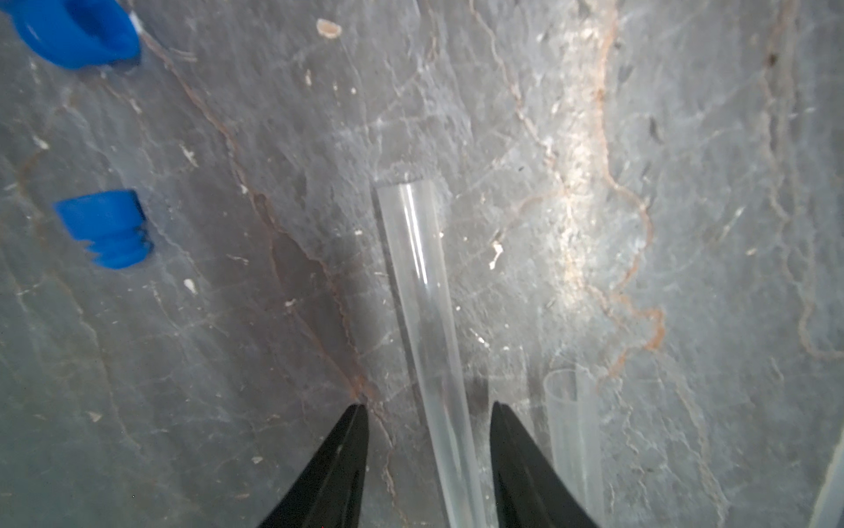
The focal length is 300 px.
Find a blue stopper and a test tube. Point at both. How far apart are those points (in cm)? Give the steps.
Blue stopper: at (103, 218), depth ≈ 8.4 cm
Test tube: at (409, 211), depth ≈ 8.9 cm
Difference across the image ≈ 8.7 cm
Depth difference = 8.9 - 8.4 = 0.5 cm
Straight-line distance = √(difference across the image² + depth difference²) = √(8.7² + 0.5²) = 8.7 cm
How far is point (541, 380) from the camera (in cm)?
10.1
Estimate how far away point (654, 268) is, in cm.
9.0
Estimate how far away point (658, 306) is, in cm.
9.3
